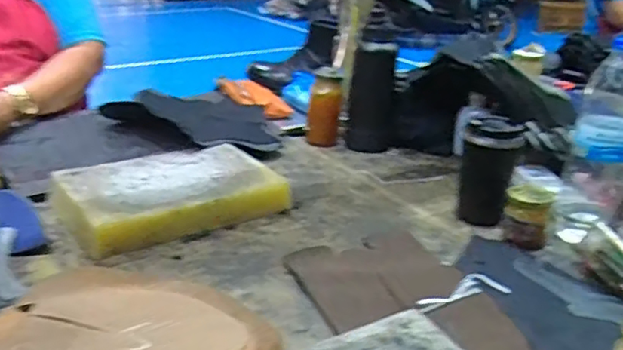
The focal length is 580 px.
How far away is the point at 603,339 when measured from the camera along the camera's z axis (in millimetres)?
576

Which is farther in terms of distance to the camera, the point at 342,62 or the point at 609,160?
the point at 342,62

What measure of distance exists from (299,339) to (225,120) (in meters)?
0.61

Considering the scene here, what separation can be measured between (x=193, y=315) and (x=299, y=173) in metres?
0.49

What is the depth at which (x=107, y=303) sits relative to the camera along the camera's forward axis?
0.57 m

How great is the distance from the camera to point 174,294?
1.941 feet

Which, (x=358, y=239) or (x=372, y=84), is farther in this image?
(x=372, y=84)

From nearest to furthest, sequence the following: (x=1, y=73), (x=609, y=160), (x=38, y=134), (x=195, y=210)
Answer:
(x=609, y=160), (x=195, y=210), (x=38, y=134), (x=1, y=73)

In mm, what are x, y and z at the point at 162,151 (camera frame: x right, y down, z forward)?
(-256, -40, 1006)

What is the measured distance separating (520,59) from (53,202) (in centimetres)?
98.1

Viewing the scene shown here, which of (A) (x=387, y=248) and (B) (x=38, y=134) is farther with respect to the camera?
(B) (x=38, y=134)

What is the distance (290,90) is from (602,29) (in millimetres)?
1458

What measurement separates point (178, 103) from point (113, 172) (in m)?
0.34

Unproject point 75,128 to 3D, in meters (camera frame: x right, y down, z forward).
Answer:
(-0.431, -0.085, 1.065)

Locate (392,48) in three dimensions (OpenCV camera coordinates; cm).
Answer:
(15.0, -23.4, 108.4)

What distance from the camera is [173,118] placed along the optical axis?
114.0 centimetres

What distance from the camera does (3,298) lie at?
0.64m

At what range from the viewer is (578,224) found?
827mm

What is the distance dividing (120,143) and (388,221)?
1.631 feet

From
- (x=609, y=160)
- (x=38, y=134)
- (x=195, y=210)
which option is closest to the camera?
(x=609, y=160)

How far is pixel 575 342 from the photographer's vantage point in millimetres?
587

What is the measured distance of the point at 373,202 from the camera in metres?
0.92

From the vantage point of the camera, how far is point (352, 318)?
2.071 ft
